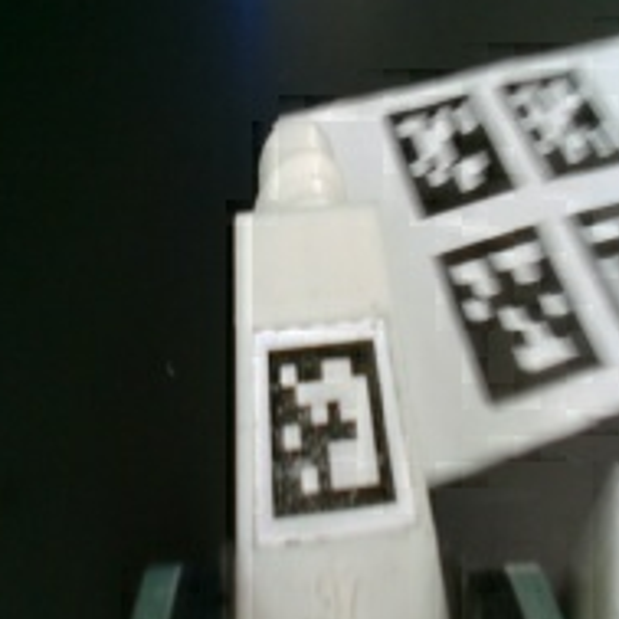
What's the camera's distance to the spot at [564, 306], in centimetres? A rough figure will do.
21 cm

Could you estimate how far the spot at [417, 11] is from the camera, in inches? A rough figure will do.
12 in

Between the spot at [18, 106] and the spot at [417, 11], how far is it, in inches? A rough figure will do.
9 in

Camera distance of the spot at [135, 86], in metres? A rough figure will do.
0.27 m

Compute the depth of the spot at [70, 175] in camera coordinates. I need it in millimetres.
233 mm

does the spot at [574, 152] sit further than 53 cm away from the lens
no

